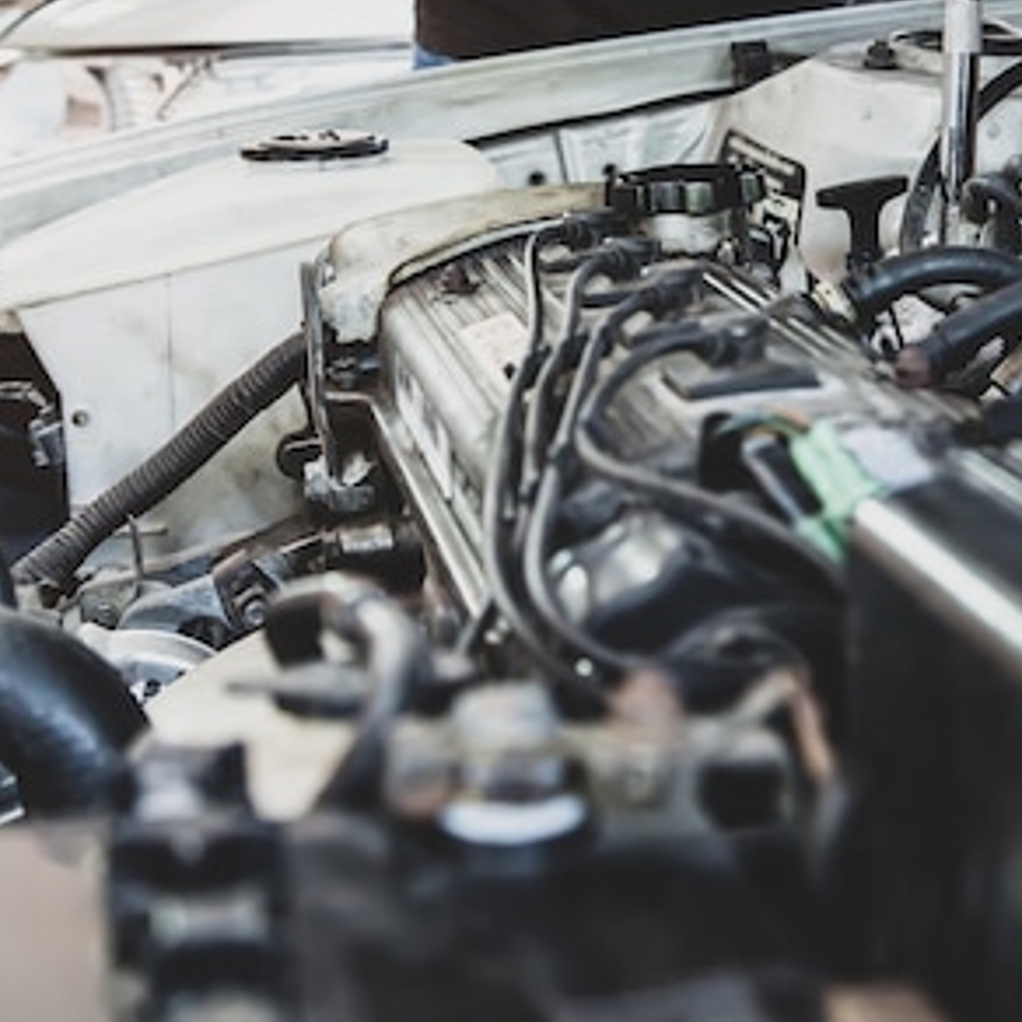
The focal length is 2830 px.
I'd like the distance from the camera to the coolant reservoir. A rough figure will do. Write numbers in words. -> One hundred twenty-seven centimetres
